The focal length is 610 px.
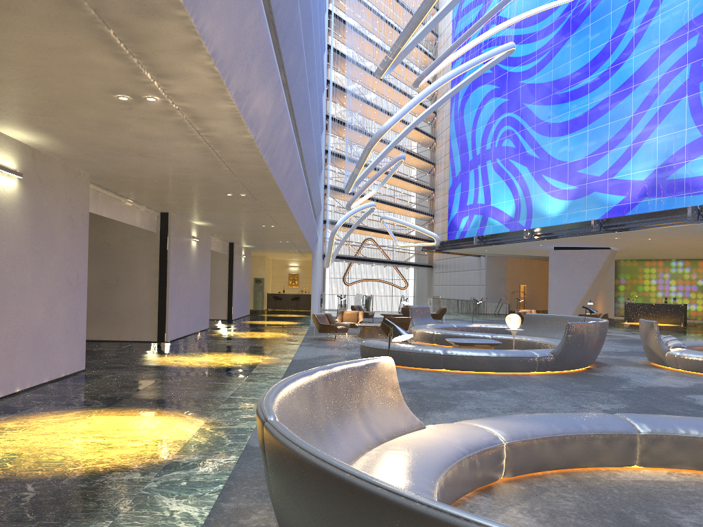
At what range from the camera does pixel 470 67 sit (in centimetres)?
2582

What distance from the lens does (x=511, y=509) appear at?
14.2 ft

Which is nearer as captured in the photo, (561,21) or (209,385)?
(209,385)

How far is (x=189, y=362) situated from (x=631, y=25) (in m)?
24.9

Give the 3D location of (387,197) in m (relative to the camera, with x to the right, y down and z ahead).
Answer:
(3.14, -7.53, 53.06)

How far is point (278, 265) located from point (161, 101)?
37.5m

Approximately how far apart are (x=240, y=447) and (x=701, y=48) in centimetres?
2503

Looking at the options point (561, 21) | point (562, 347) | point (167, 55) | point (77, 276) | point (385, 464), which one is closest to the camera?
point (385, 464)

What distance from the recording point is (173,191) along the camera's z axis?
491 inches

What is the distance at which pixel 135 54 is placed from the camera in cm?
507

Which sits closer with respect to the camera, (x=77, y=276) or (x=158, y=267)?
(x=77, y=276)

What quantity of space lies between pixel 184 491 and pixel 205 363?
762cm

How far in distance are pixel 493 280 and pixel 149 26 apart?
44.3 meters

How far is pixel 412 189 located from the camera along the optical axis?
60.5 metres

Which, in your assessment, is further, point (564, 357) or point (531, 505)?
point (564, 357)

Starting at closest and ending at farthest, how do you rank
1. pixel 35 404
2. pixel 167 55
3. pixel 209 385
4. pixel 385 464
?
pixel 385 464
pixel 167 55
pixel 35 404
pixel 209 385

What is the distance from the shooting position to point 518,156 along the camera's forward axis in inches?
1359

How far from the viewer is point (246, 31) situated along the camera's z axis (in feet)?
18.4

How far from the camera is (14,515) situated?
402 cm

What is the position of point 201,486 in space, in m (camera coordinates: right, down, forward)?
(-1.15, 1.56, 4.67)

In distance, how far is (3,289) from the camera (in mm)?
7932

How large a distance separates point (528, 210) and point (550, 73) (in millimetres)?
7233

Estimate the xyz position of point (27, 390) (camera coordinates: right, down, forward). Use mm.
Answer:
(-4584, 1496, 8599)
